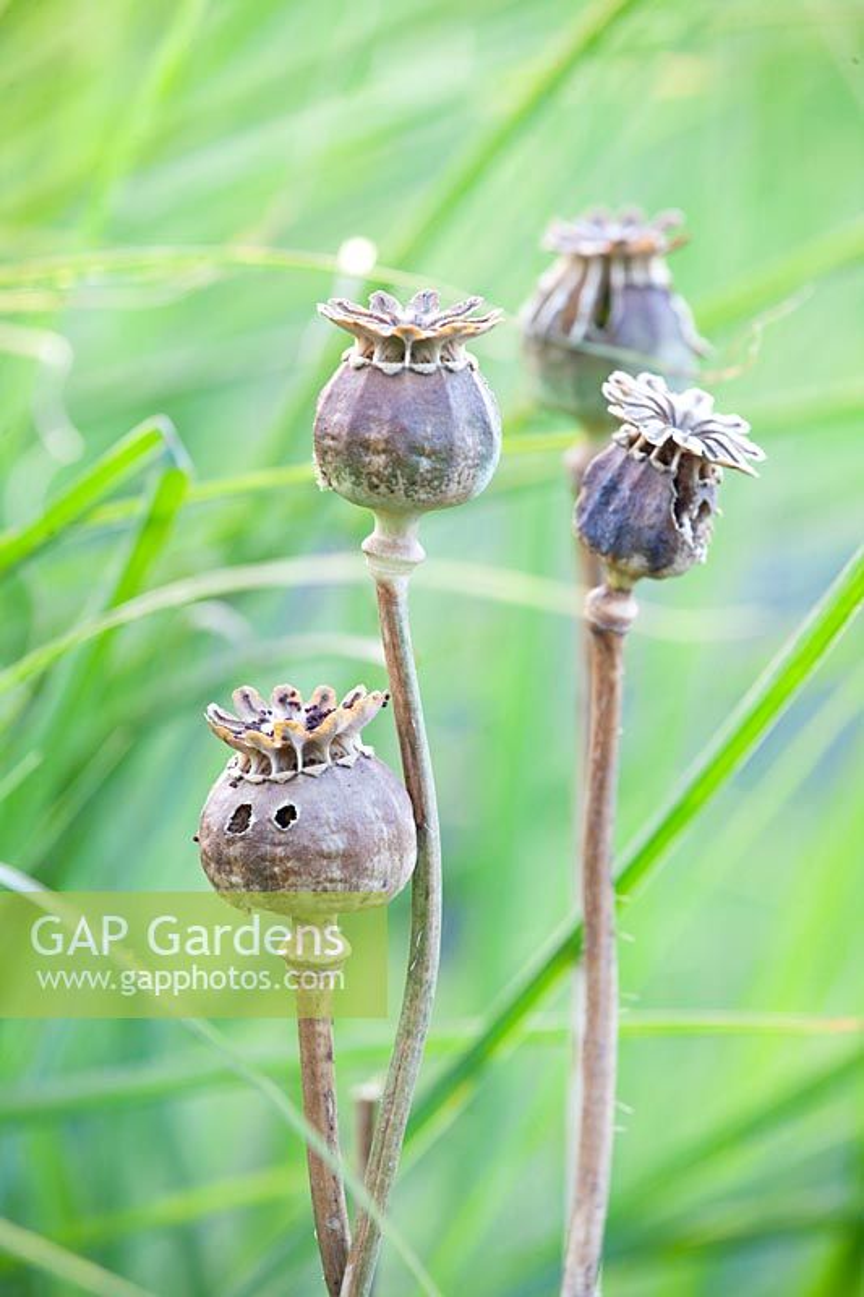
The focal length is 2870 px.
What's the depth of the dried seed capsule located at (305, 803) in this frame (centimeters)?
43.6 centimeters, roughly.
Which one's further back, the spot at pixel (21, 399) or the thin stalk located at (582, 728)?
That would be the spot at pixel (21, 399).
